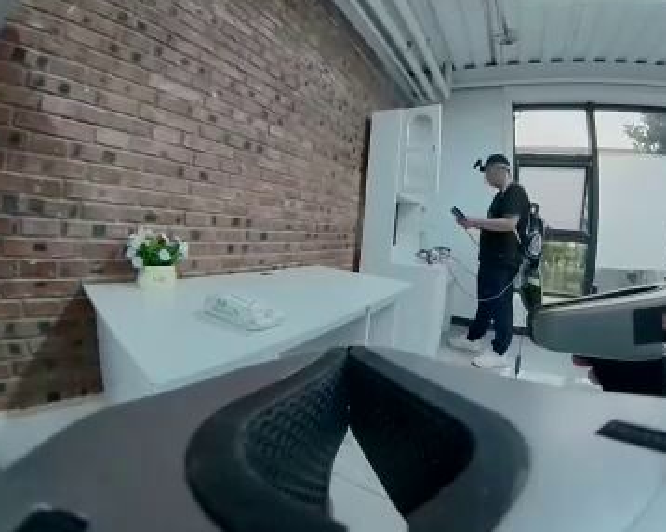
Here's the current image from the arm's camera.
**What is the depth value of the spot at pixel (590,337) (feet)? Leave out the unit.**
0.4

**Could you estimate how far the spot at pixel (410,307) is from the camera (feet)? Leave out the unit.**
6.3

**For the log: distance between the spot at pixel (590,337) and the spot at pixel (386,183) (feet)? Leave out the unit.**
6.3

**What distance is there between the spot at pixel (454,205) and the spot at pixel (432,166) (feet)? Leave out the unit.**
3.9

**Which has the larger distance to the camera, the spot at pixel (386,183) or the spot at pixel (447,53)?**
spot at pixel (447,53)

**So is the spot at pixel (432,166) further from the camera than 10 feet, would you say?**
no

